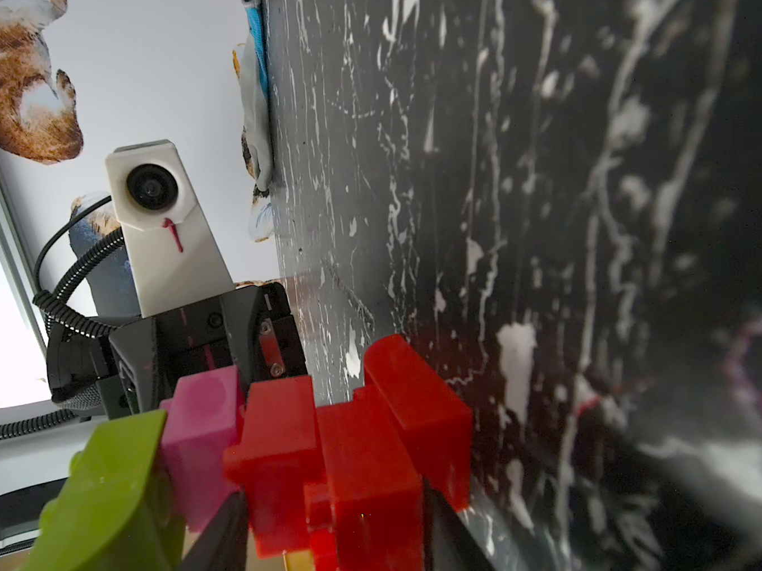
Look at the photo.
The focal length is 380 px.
When adding a border on one side to centre the pink brick at <205, 402>, which side gets the border, left or right?
[A] left [B] right

A

Someone named the side of the pink brick at <205, 402> that the red lego at <433, 416> is on and got it right. Which side did they name, right or left?
[A] left [B] right

B

